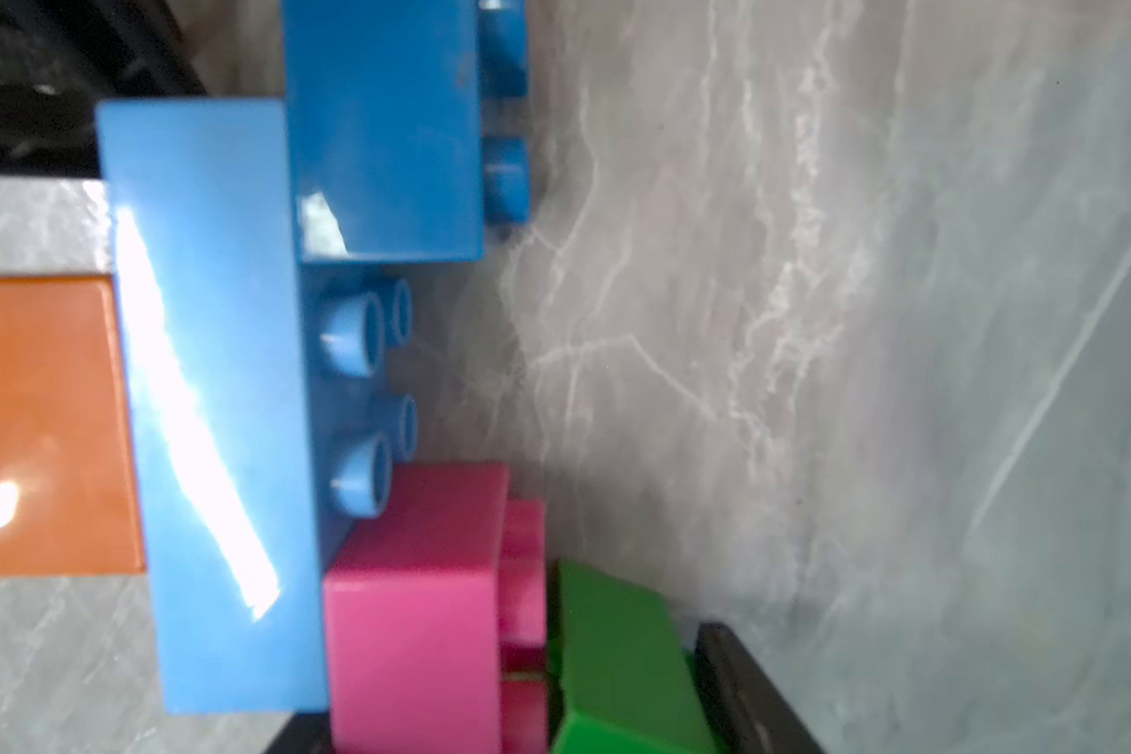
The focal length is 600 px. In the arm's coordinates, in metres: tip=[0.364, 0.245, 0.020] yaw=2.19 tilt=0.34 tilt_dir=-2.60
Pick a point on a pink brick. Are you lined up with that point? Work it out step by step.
Pink brick: pixel (424, 585)
Where the gripper would land: (548, 656)
Offset right in the image ≈ -0.014 m
Offset up in the image ≈ 0.026 m
Image right, in the arm's axes = (cos(yaw), sin(yaw)) = (cos(2.19), sin(2.19)) = (-0.580, 0.814)
Image up, in the arm's axes = (-sin(yaw), cos(yaw)) = (-0.814, -0.580)
Move = offset right * image right + offset up * image up = -0.014 * (-0.580, 0.814) + 0.026 * (-0.814, -0.580) = (-0.013, -0.026) m
Goal = tip + move = (0.364, 0.245) + (-0.013, -0.026) = (0.351, 0.219) m
Length of the move = sqrt((-0.013)^2 + (-0.026)^2) = 0.029 m
Lined up (within 0.02 m)? 0.029 >= 0.02, so no
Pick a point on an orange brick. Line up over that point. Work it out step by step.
Orange brick: pixel (51, 433)
Where the gripper would land: (548, 656)
Offset right in the image ≈ -0.055 m
Offset up in the image ≈ 0.042 m
Image right, in the arm's axes = (cos(yaw), sin(yaw)) = (cos(2.19), sin(2.19)) = (-0.580, 0.814)
Image up, in the arm's axes = (-sin(yaw), cos(yaw)) = (-0.814, -0.580)
Move = offset right * image right + offset up * image up = -0.055 * (-0.580, 0.814) + 0.042 * (-0.814, -0.580) = (-0.002, -0.069) m
Goal = tip + move = (0.364, 0.245) + (-0.002, -0.069) = (0.362, 0.176) m
Length of the move = sqrt((-0.002)^2 + (-0.069)^2) = 0.069 m
Already lined up (within 0.02 m)? 0.069 >= 0.02, so no
